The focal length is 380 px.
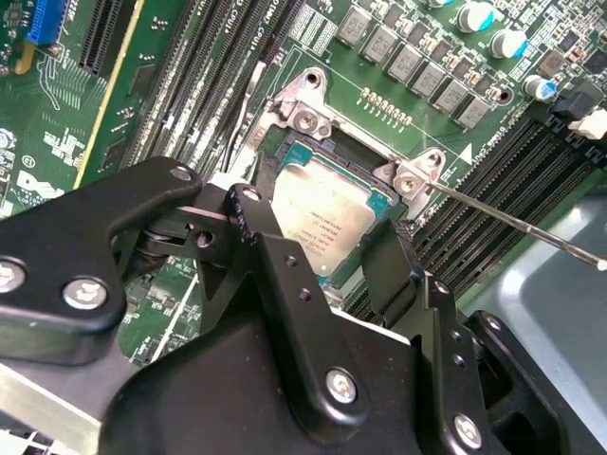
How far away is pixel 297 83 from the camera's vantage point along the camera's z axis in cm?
13.4

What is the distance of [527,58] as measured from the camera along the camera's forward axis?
128 millimetres

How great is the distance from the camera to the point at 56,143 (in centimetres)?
14.8

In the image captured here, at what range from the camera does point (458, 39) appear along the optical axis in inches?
4.94

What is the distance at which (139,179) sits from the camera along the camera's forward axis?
0.300 ft

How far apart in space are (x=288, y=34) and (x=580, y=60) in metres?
0.10

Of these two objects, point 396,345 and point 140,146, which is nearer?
point 396,345

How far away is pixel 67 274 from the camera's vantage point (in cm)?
6.0

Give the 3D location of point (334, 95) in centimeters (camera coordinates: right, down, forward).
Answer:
(1.2, -4.7, 13.6)

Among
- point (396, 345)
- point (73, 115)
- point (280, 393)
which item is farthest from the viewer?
point (73, 115)

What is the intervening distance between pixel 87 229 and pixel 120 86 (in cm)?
5.9

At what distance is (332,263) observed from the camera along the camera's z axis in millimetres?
162

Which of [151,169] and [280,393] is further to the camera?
[151,169]

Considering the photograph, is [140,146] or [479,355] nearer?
[479,355]

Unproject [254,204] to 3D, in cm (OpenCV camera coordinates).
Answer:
(-1.3, -0.6, 10.6)

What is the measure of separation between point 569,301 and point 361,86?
0.12 metres

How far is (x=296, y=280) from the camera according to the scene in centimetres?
8.0

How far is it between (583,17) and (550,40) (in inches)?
0.42

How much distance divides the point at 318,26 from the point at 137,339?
17.6 centimetres

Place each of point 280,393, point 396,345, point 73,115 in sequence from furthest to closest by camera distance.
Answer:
point 73,115 → point 396,345 → point 280,393

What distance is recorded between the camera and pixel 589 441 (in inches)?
3.30

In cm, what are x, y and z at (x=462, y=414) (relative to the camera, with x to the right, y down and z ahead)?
(3.0, 3.5, 6.9)

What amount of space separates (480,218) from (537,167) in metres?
0.03
